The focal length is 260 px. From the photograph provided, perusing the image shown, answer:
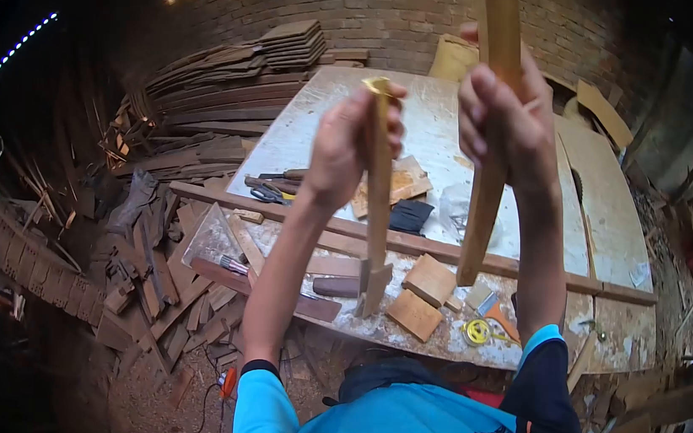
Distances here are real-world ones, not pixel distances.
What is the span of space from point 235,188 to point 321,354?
0.936 meters

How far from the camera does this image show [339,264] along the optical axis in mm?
666

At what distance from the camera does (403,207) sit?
2.153 feet

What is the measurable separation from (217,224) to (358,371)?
24.66 inches

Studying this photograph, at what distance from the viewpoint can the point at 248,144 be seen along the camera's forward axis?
1.952 meters

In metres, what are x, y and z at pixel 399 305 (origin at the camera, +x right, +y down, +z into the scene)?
(0.118, 0.199, 0.551)

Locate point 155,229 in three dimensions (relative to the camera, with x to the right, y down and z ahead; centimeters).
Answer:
(-140.0, 7.6, 151.5)

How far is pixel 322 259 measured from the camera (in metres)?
0.664

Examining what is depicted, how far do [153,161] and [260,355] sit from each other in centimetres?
309.0

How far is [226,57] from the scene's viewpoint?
195.6 centimetres

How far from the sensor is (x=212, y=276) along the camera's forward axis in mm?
668

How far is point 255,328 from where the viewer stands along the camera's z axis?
261 mm

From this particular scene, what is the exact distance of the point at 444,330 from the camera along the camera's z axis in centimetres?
53.1

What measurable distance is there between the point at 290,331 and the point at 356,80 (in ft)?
4.349

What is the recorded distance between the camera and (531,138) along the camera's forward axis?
0.119 m

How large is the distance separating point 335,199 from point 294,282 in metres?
0.103

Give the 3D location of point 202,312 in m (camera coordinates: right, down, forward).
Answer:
(-0.849, 0.553, 1.277)
